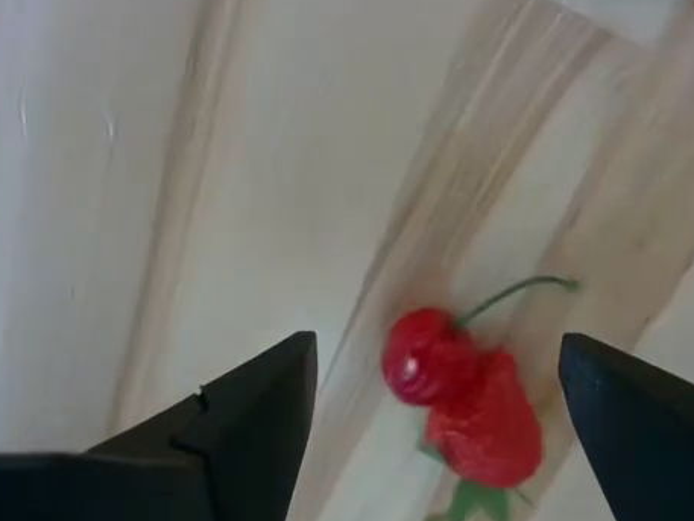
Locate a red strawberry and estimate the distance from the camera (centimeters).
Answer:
(491, 423), 12.5 centimeters

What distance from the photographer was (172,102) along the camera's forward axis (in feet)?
0.403

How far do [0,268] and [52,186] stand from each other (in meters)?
0.029

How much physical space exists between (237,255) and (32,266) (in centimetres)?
5.4

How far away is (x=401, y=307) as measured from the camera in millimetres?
142

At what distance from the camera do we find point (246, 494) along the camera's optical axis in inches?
2.75

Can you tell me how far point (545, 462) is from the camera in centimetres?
16.5

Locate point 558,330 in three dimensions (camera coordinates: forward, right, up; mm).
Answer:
(144, 64, -21)

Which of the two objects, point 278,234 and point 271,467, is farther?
point 278,234

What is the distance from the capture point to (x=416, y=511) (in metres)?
0.171

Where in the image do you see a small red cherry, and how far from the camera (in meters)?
(422,354), 0.127 meters

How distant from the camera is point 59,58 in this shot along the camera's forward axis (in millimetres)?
120

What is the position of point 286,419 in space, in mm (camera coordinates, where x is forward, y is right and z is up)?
(85, -10, -27)

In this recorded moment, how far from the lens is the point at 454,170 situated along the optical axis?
0.127 metres

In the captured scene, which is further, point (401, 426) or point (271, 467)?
point (401, 426)

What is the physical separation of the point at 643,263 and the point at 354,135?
9.1cm

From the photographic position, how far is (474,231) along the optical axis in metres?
0.133

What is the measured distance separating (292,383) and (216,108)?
0.072m

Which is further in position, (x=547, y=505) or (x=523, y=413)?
(x=547, y=505)
